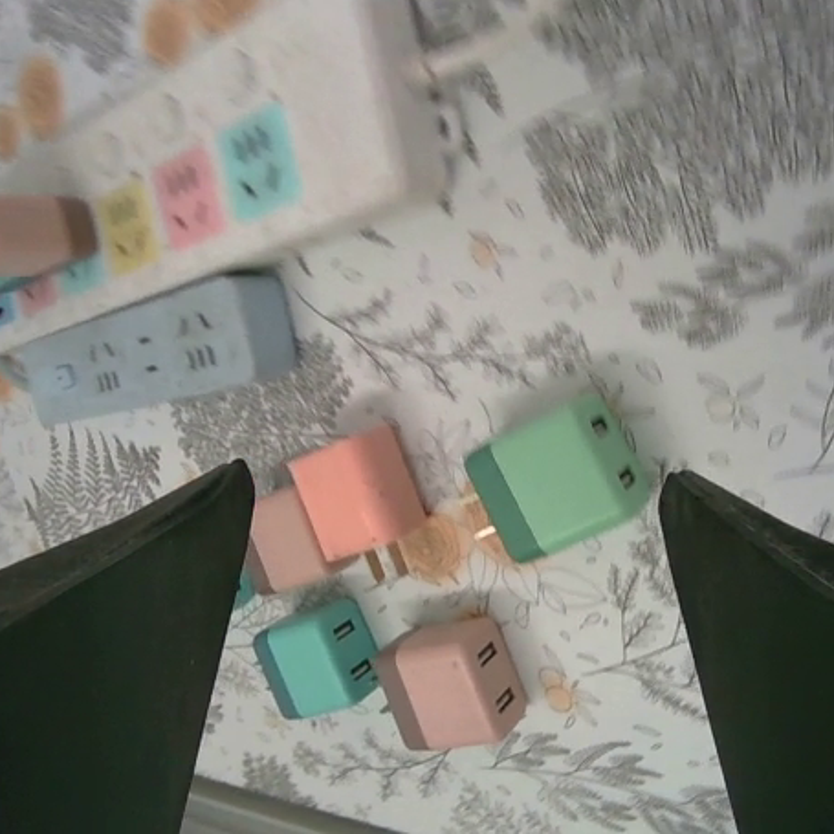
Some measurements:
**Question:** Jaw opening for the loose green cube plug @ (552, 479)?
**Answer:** About 51 mm.

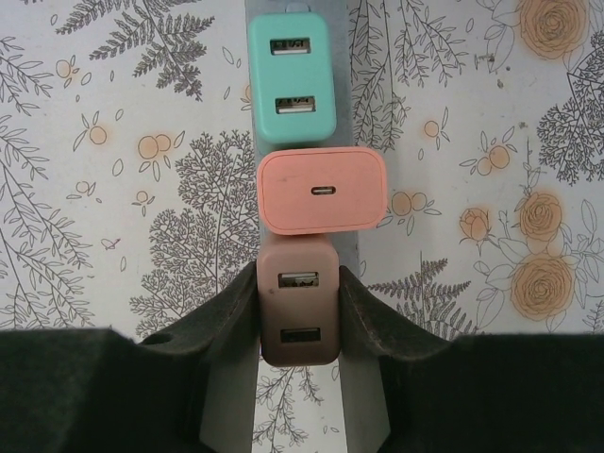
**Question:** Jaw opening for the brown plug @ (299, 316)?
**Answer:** About 25 mm.

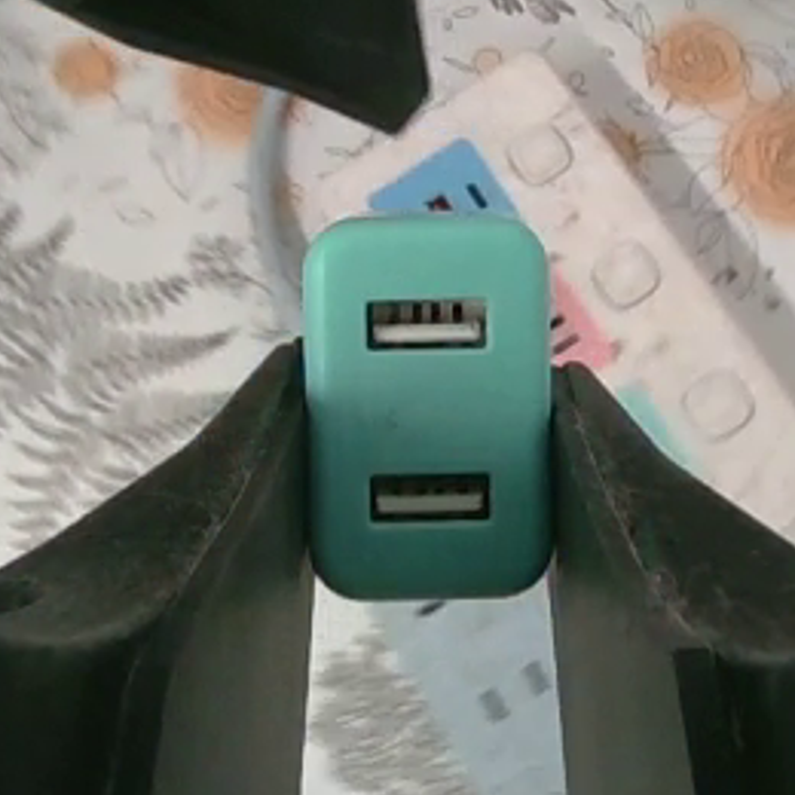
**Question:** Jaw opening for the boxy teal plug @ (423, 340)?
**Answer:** About 25 mm.

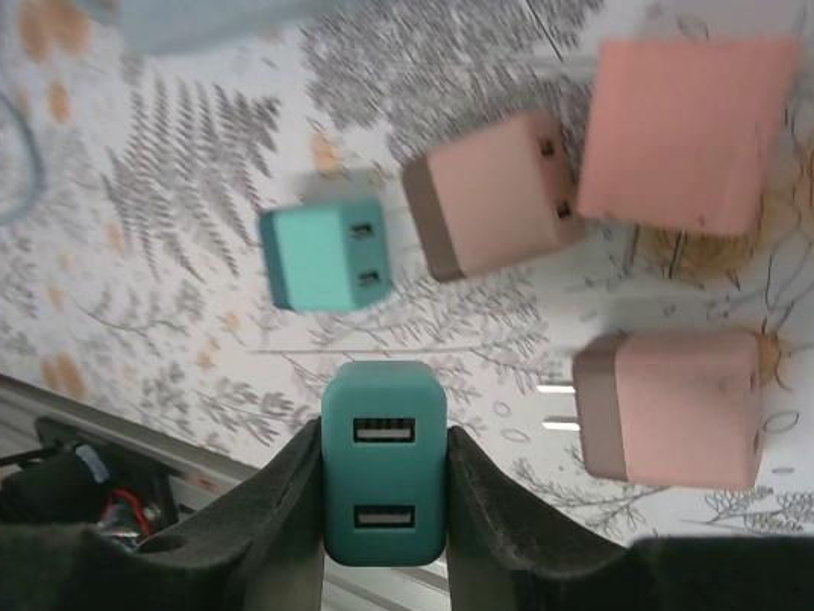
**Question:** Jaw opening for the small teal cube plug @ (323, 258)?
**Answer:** About 48 mm.

